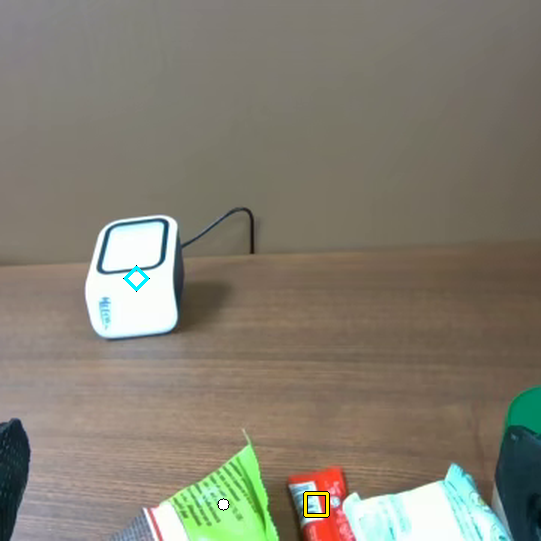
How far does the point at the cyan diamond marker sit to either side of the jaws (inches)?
5.0 inches to the left to line up with the point at the cyan diamond marker.

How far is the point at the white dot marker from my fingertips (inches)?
Estimated at 7.8 inches.

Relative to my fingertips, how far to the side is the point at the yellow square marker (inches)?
Around 1.2 inches to the right.

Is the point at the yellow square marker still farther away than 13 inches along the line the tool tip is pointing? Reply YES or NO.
NO

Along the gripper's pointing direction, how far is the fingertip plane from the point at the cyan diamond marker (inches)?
Approx. 14.2 inches.

